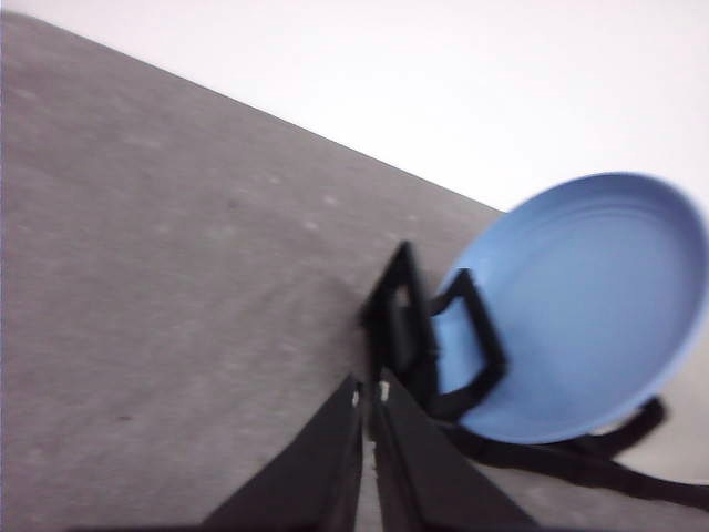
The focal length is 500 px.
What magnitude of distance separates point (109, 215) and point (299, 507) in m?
0.367

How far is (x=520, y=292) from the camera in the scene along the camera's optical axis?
1.278ft

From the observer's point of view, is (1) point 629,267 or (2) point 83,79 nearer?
(1) point 629,267

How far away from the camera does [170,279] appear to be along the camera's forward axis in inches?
13.87

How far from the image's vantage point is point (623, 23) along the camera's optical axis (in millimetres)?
666

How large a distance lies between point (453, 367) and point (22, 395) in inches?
10.08

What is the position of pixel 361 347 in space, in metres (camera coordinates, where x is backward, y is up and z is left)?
(-0.382, -0.063, 0.005)

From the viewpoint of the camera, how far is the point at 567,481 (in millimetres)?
362

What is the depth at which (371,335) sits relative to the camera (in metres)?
0.388

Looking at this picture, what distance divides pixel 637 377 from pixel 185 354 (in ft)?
0.838

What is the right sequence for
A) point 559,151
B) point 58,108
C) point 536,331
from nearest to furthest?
point 536,331, point 58,108, point 559,151

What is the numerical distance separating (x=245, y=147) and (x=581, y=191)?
0.374 m

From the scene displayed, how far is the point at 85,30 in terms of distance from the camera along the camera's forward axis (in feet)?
2.092

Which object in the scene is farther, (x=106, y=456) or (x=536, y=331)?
(x=536, y=331)

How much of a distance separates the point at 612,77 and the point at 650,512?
0.569 m

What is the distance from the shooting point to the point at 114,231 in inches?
14.52

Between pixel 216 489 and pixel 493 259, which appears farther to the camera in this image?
pixel 493 259

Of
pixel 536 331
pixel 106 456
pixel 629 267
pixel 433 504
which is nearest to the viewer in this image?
pixel 433 504

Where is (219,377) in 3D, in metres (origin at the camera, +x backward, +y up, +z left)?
(-0.303, -0.068, 0.090)

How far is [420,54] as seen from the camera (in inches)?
26.53

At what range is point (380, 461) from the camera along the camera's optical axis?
107 mm

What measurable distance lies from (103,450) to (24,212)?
0.195m

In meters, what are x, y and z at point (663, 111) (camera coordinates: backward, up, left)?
(-0.735, 0.223, -0.427)
